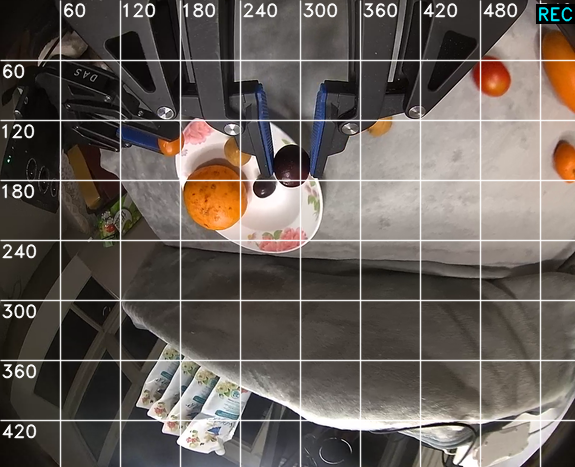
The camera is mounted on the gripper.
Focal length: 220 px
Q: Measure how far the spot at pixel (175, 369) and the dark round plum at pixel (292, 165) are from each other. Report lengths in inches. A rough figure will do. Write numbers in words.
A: Twenty-three inches.
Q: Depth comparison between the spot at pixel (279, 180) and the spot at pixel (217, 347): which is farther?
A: The spot at pixel (217, 347).
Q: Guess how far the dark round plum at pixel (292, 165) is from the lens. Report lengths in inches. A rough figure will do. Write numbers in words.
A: Five inches.
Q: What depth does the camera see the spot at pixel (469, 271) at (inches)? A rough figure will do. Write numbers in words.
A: Eight inches.
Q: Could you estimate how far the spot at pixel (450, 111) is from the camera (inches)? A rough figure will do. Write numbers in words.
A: Five inches.
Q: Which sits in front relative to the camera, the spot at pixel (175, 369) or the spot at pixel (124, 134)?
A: The spot at pixel (124, 134).
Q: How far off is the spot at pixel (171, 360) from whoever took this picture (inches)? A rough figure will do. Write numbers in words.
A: Seventeen inches.
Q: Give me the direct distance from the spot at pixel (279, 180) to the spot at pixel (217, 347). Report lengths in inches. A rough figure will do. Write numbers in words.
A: Nine inches.
